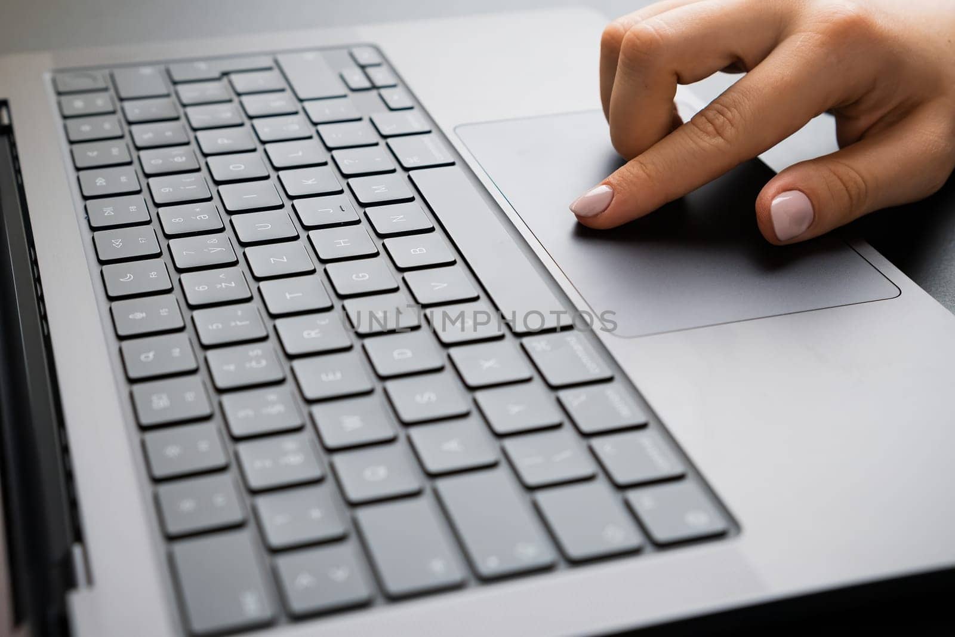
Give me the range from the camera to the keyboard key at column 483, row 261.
around 37.6 centimeters
